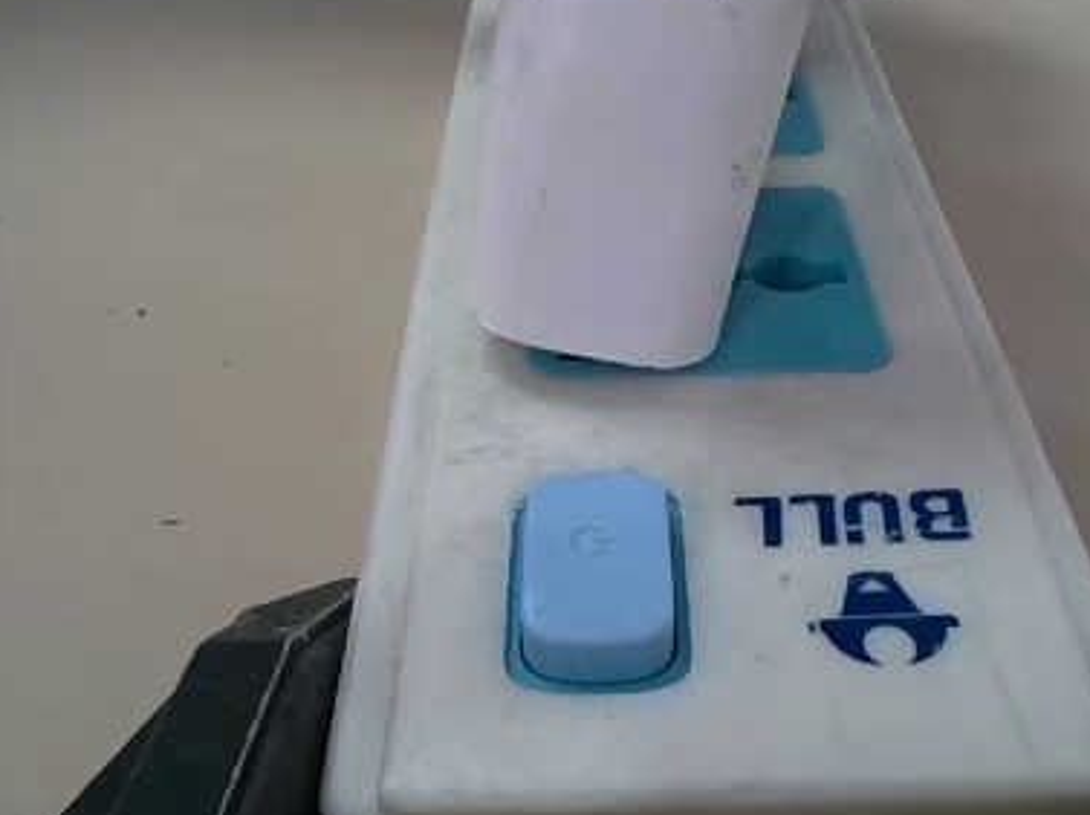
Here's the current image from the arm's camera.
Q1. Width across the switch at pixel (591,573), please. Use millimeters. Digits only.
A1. 12

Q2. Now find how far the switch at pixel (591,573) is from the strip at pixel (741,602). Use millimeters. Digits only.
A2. 11

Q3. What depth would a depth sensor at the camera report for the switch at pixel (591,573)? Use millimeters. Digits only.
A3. 78

